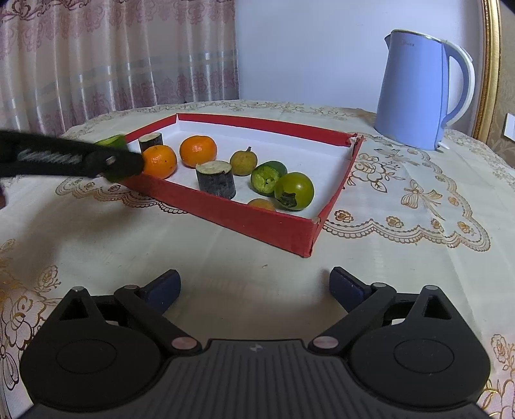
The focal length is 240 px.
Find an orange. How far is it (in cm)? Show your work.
Location: (197, 149)
Opposite edges: (180, 156), (215, 143)
Apparent span = √((215 − 180)² + (156 − 143)²) = 37 px
Actual span ≈ 4.5 cm
Depth = focal length × actual span / apparent span = 240 × 4.5 / 37 = 29.2 cm
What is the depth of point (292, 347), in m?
0.056
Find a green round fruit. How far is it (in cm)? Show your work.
Location: (294, 191)
Opposite edges: (282, 176), (307, 206)
Apparent span = √((307 − 282)² + (206 − 176)²) = 39 px
Actual span ≈ 3.3 cm
Depth = focal length × actual span / apparent span = 240 × 3.3 / 39 = 20.3 cm
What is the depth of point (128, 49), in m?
0.755
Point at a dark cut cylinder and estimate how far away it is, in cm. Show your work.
Location: (215, 176)
Opposite edges: (198, 184), (233, 178)
Apparent span = √((233 − 198)² + (184 − 178)²) = 36 px
Actual span ≈ 3.3 cm
Depth = focal length × actual span / apparent span = 240 × 3.3 / 36 = 22.0 cm
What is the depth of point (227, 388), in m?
0.042
